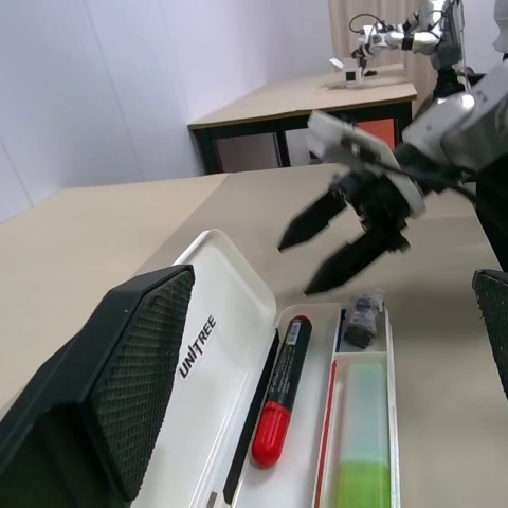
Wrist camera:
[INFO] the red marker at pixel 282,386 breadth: 0.6 inches
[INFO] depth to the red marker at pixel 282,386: 10.0 inches
